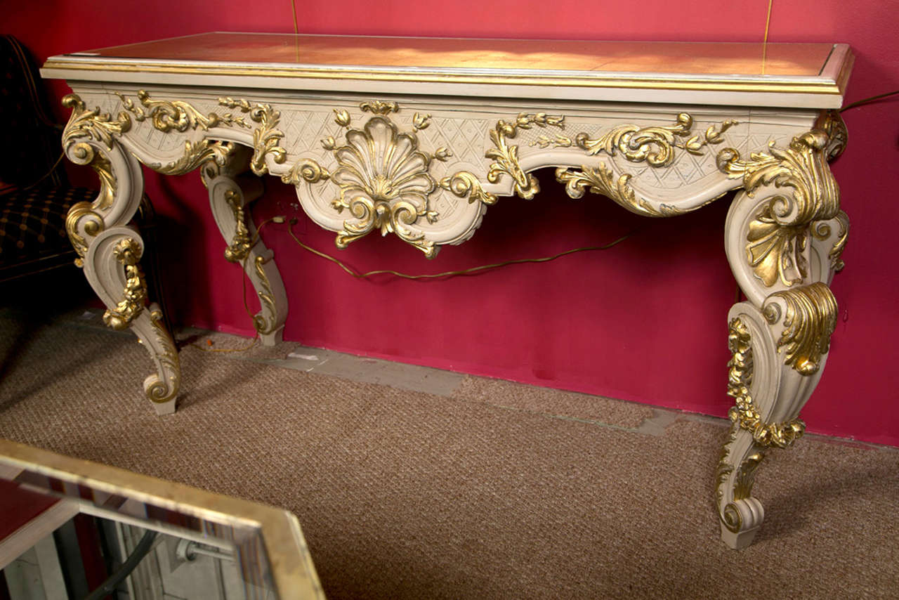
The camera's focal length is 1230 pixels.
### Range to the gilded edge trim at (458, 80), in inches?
Around 100.3 in

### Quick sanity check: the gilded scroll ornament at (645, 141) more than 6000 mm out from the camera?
No

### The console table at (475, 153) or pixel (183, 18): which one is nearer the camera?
The console table at (475, 153)

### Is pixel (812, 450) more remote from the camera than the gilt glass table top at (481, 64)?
Yes

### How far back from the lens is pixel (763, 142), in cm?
Around 238.9 cm

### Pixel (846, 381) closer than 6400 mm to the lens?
Yes

